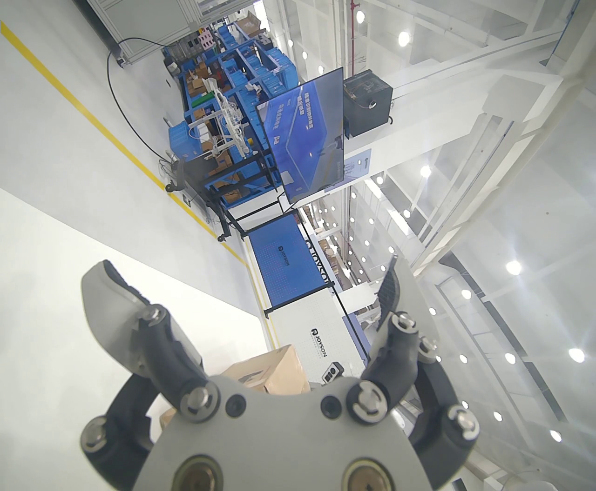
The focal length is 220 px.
camera depth of the spot at pixel x=156, y=254:
152 cm
camera depth of the spot at pixel x=339, y=131:
239 cm
camera depth of the spot at pixel x=352, y=201:
633 cm
camera depth of the spot at pixel x=153, y=119:
234 cm
camera depth of the spot at pixel x=343, y=162:
280 cm
camera depth of the spot at pixel x=506, y=407:
477 cm
the spot at pixel x=487, y=219 distance from lens:
446 cm
the spot at pixel x=156, y=254 to the spot at pixel x=352, y=201 dist:
574 cm
